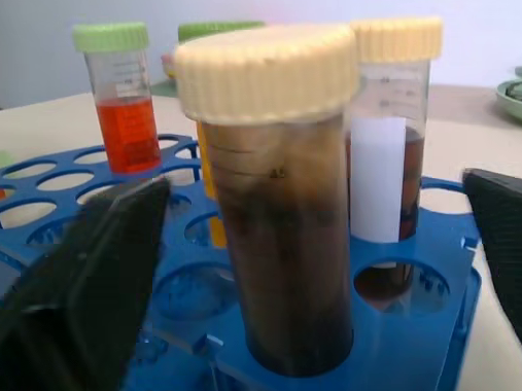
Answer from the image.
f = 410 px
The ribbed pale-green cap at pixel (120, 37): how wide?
1.4 cm.
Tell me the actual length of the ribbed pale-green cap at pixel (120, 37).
3.5 cm.
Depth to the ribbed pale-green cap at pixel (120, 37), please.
19.3 cm.
